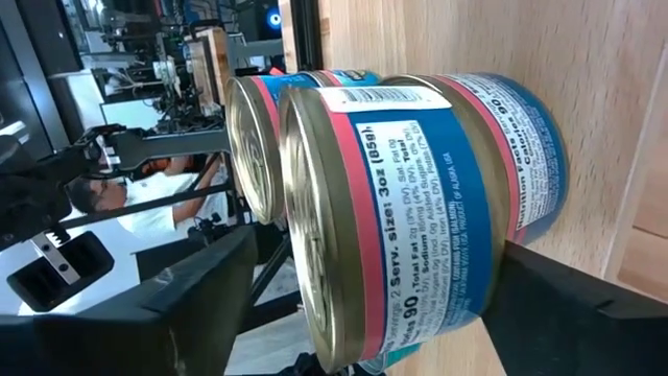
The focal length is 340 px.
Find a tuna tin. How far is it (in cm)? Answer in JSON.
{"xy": [395, 183], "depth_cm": 7.8}
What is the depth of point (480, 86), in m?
0.118
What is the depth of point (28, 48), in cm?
345.4
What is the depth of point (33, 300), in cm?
26.1
